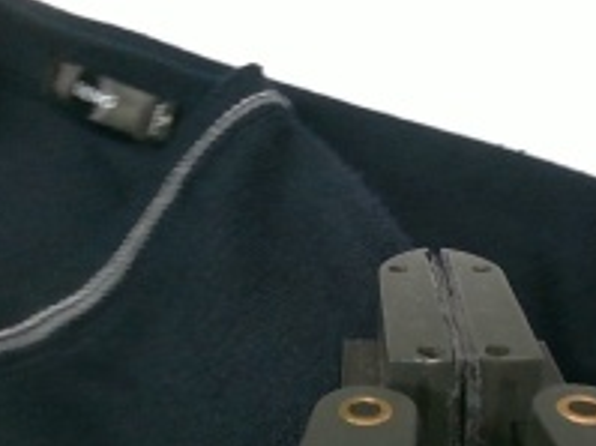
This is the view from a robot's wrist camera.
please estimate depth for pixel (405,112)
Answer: About 24.3cm.
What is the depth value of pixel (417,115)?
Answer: About 24.1cm.
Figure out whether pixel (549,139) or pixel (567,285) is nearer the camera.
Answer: Pixel (567,285).
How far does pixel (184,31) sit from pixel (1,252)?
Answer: About 13.5cm.
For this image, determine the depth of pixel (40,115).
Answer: About 27.1cm.
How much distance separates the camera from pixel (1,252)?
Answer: About 23.8cm.
